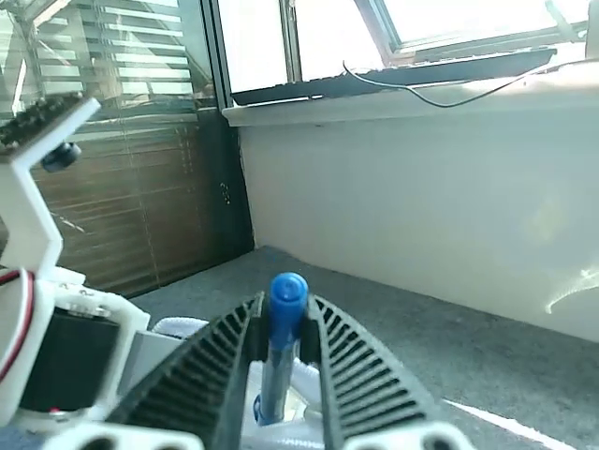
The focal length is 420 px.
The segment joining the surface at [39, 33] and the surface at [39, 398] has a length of 60.4 cm.
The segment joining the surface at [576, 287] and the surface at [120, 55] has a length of 67.2 cm.
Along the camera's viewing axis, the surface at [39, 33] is 56.5 cm out.
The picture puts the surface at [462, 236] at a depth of 50.4 cm.
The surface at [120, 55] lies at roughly 63.6 cm from the camera.
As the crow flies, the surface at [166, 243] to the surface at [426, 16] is 69.5 cm.
